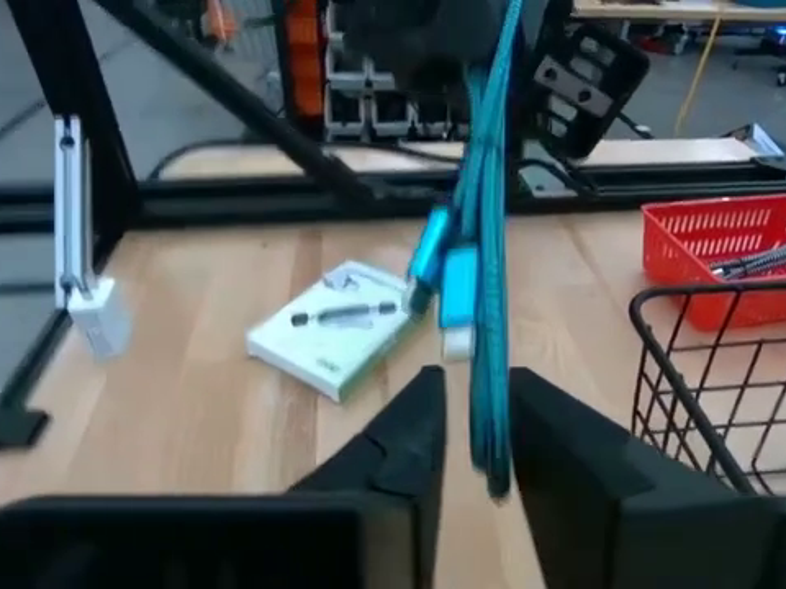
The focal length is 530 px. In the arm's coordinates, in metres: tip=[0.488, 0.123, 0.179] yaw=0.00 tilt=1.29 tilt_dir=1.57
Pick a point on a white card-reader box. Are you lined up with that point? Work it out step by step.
White card-reader box: pixel (325, 337)
Going straight down, the gripper lands at: (473, 387)
Error right in the picture ≈ -0.078 m
Error up in the picture ≈ 0.202 m
Picture right, in the arm's axes = (cos(yaw), sin(yaw)) = (cos(0.00), sin(0.00)) = (1.000, 0.000)
Picture up, in the arm's axes = (-sin(yaw), cos(yaw)) = (0.000, 1.000)
Move = error right * picture right + error up * picture up = -0.078 * (1.000, 0.000) + 0.202 * (0.000, 1.000) = (-0.078, 0.202) m
New position = tip + move = (0.488, 0.123) + (-0.078, 0.202) = (0.410, 0.325) m
Length of the move = sqrt((-0.078)^2 + 0.202^2) = 0.217 m
Lined up (within 0.02 m)? 0.217 >= 0.02, so no
